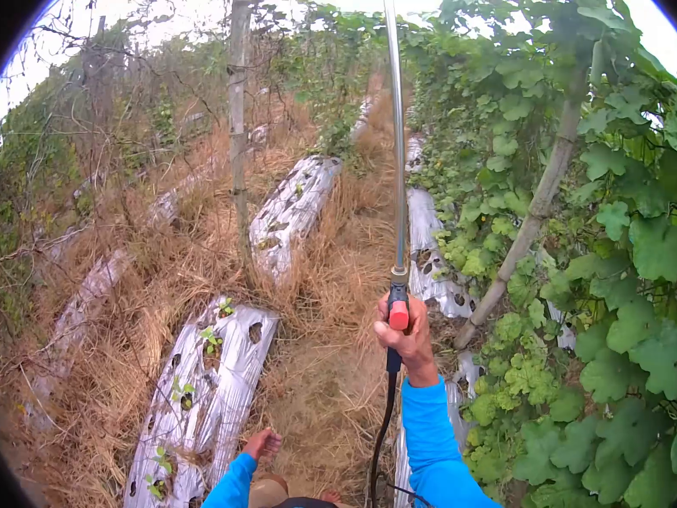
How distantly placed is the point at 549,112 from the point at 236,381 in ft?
7.430

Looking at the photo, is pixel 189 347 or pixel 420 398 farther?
pixel 189 347

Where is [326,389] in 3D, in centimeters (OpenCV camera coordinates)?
(-7.8, 78.6, 136.3)

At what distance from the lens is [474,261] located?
1.403 meters

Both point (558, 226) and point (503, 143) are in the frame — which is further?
point (558, 226)

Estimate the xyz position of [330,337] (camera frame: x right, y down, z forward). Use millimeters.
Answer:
(-53, 538, 1614)

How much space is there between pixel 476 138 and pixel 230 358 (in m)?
2.311

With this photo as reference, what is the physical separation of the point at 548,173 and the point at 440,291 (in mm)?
1207

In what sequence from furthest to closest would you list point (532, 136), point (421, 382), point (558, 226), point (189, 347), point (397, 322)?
point (558, 226) → point (189, 347) → point (532, 136) → point (421, 382) → point (397, 322)

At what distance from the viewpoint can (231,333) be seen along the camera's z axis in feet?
4.554

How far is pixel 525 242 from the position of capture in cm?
102.2

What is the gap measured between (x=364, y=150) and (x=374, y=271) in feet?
7.359

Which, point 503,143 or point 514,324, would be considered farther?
point 503,143

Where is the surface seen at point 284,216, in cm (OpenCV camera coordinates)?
(-50.9, -34.9, 237.8)

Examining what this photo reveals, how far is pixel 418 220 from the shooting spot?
2.548 m

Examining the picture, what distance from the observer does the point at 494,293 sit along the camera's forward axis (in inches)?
49.86

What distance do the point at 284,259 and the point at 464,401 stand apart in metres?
1.556

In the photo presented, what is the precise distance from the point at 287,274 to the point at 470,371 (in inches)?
54.36

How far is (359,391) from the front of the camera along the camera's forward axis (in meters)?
1.393

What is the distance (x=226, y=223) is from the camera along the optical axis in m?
2.212

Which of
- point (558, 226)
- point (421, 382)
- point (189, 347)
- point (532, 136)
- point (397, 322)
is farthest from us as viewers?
point (558, 226)

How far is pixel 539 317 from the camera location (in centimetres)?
100.5

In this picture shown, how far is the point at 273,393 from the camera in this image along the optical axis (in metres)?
1.289
